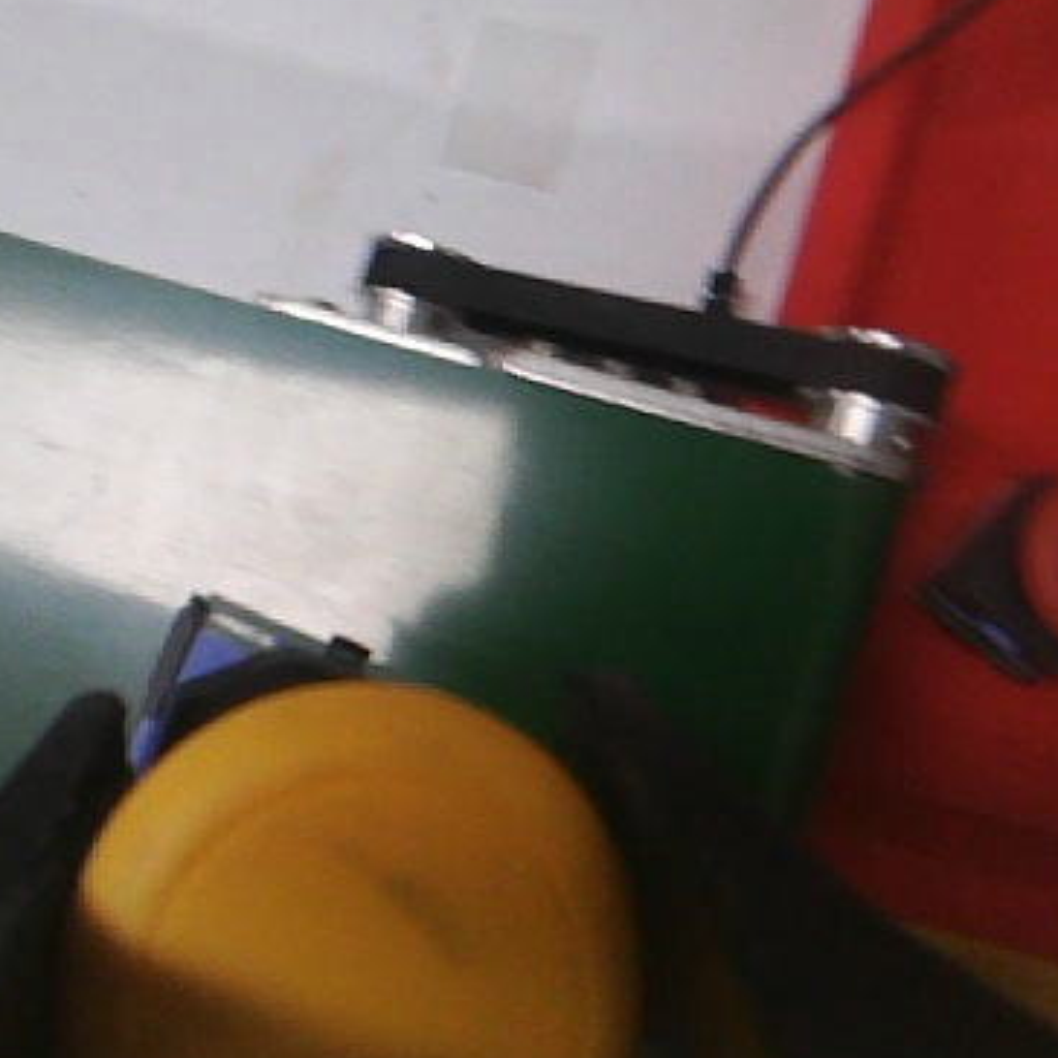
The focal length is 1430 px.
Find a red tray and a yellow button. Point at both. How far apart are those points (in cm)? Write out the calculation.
Red tray: at (1021, 193), depth ≈ 33.2 cm
Yellow button: at (356, 928), depth ≈ 8.6 cm
Difference in the image plane ≈ 17.6 cm
Depth difference = 33.2 − 8.6 = 24.6 cm
Distance = √(difference in the image plane² + depth difference²) = √(17.6² + 24.6²) = 30.2 cm
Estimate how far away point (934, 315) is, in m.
0.329
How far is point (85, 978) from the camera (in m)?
0.085
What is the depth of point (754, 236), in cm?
33.5
